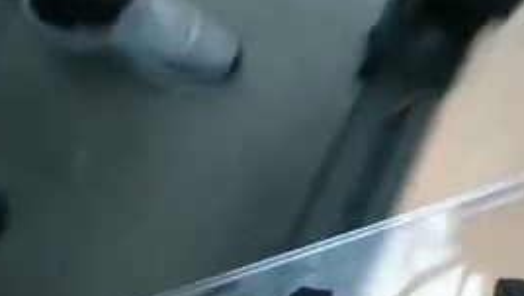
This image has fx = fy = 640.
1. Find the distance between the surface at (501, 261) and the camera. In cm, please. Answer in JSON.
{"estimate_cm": 15.5}
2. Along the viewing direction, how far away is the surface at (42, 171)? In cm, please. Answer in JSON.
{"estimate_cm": 81.7}
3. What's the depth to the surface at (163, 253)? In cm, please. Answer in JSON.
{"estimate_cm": 80.2}
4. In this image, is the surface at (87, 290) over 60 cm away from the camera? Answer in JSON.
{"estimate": true}
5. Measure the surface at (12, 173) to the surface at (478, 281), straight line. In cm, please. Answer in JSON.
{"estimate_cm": 74.7}
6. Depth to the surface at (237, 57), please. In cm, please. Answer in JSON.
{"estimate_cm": 90.2}
